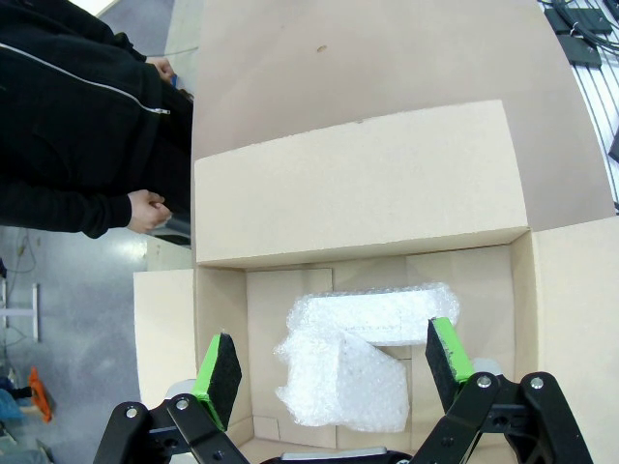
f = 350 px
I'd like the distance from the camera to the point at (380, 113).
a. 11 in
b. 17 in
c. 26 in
b
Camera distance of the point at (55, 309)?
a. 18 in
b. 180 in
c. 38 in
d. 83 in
d
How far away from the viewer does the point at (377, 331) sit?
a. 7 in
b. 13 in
b
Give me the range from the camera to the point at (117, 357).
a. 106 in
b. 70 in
b
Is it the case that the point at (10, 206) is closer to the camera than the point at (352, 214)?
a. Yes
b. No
b
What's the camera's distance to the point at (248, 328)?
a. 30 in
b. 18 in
b
